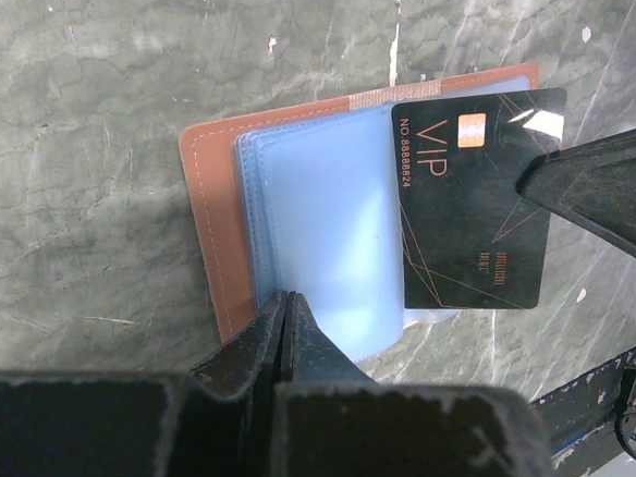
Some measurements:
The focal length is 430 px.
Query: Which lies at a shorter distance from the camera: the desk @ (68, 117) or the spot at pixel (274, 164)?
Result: That's the desk @ (68, 117).
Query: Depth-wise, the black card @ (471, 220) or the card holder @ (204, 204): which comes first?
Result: Closer: the card holder
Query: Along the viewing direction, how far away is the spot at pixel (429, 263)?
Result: I'd say 16.6 cm.
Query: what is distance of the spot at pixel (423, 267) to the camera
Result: Estimated at 16.7 cm.
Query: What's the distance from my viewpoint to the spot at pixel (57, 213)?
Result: Somewhere near 11.2 cm.
